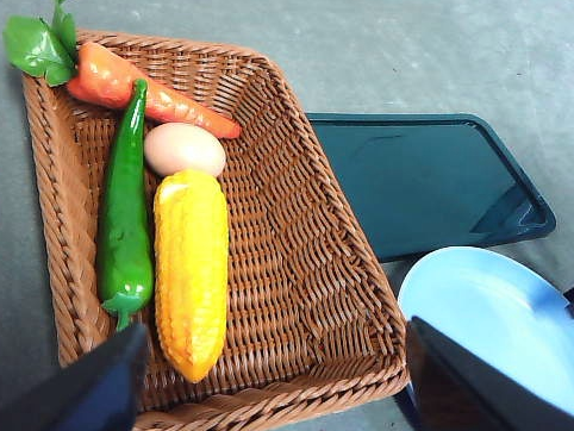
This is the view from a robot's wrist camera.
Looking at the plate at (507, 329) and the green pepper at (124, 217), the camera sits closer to the green pepper.
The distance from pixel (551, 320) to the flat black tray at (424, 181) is 168 mm.
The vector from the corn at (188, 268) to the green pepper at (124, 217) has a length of 58 mm.
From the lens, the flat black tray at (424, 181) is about 539 mm away.
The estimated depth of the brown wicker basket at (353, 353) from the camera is 349 mm.
